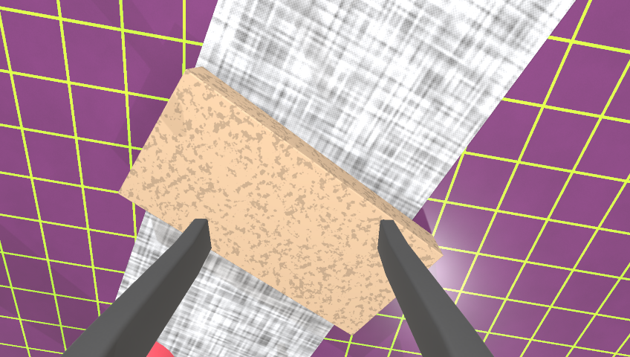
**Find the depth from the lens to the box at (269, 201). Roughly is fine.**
229 mm

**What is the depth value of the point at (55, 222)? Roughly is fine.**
281 mm

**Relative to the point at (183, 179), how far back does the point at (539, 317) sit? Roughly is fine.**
70 mm

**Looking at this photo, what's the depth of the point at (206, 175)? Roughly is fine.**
224 mm

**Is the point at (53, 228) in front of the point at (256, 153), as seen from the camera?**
no

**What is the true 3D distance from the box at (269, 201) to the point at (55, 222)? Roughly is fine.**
203 mm

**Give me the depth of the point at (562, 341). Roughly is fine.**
306 mm

